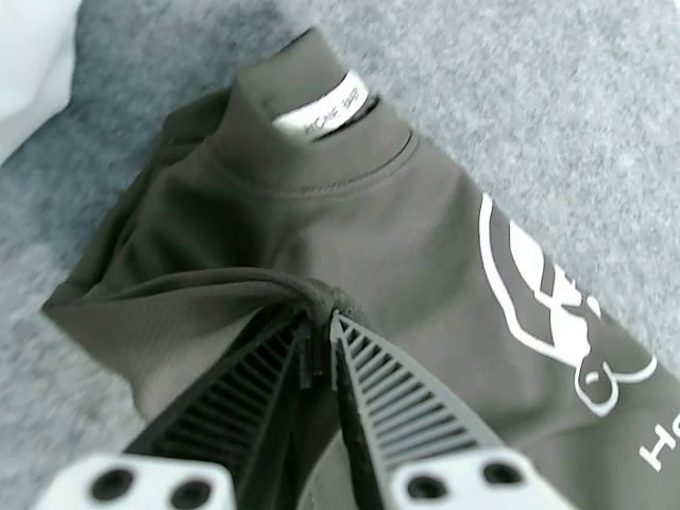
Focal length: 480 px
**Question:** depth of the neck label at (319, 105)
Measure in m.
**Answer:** 0.150

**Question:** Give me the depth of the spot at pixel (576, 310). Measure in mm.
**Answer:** 217

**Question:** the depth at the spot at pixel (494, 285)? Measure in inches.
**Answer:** 7.7

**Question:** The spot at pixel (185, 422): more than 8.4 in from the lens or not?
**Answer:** no

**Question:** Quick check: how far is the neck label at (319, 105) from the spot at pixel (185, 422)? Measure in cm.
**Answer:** 10.2

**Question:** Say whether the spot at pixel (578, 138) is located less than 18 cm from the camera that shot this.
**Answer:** no

